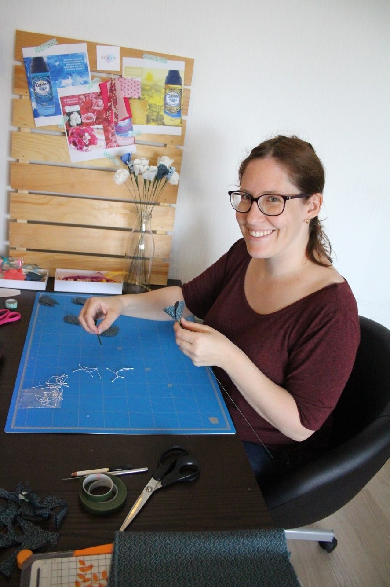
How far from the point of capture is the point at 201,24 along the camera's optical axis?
1.73 metres

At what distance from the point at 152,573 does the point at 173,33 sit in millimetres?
1711

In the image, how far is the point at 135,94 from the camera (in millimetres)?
1771

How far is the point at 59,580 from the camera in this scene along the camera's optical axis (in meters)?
0.68

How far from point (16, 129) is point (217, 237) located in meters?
0.91

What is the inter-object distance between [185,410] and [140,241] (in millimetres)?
922

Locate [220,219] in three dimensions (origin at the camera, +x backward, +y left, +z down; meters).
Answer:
(-2.04, -0.11, -0.32)

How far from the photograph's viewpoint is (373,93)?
193cm

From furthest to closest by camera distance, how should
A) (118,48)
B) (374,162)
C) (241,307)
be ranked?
(374,162), (118,48), (241,307)

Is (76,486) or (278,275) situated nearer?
(76,486)

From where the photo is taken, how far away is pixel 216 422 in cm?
108

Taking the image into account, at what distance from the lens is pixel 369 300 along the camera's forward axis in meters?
2.27

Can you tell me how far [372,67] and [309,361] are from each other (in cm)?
140

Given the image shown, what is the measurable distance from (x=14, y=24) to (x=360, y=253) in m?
1.68

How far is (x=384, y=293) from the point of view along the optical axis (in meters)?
2.27

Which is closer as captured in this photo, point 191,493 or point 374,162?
point 191,493

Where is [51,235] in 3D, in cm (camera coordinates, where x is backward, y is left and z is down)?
(-188, 57, -23)

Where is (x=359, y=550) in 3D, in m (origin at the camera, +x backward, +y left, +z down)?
(-1.70, -0.60, 0.93)

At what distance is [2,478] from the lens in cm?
84

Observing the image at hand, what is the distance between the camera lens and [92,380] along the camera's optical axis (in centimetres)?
115

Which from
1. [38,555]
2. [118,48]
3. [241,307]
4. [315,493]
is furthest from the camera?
[118,48]

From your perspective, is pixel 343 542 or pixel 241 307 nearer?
pixel 241 307

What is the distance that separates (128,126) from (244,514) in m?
1.46
